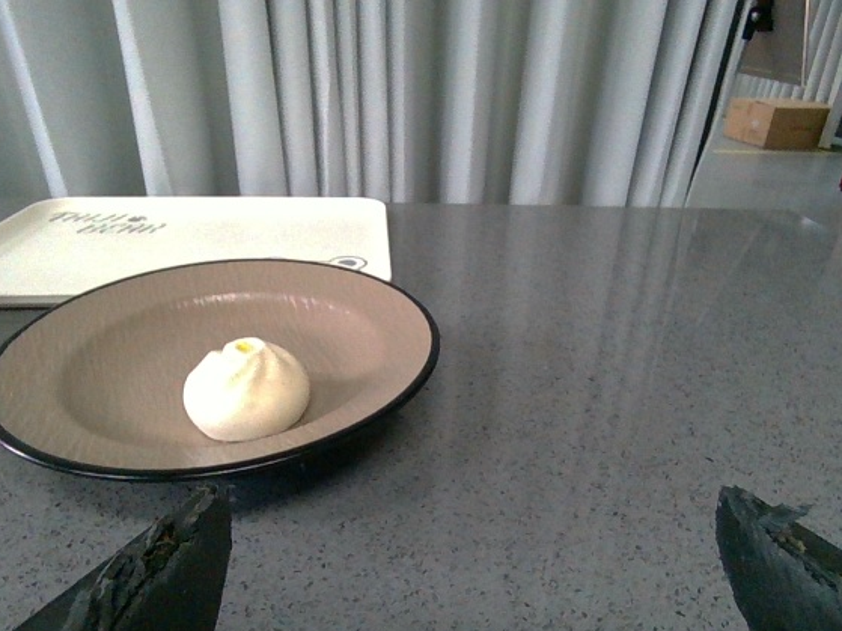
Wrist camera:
(1) Measure how far the cream-white bun seen at column 244, row 389 is from the gripper's fingertips. Give it in centimetres.
Solution: Around 17.8cm to the cream-white bun seen at column 244, row 389.
